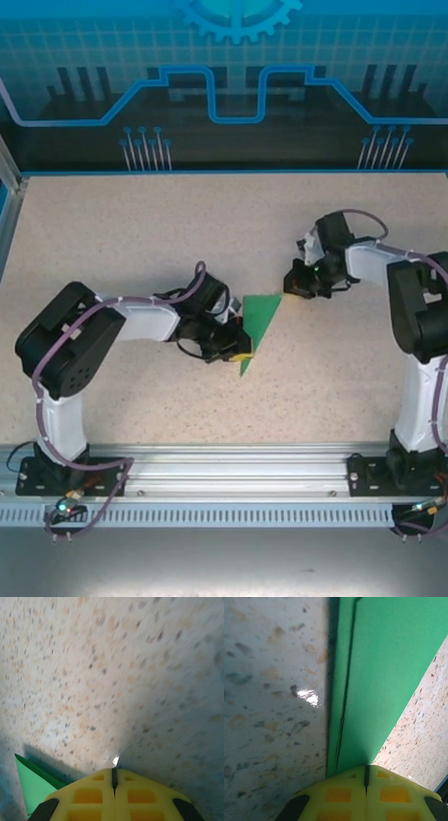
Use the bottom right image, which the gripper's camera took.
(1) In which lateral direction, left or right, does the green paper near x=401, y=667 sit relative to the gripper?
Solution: That's right.
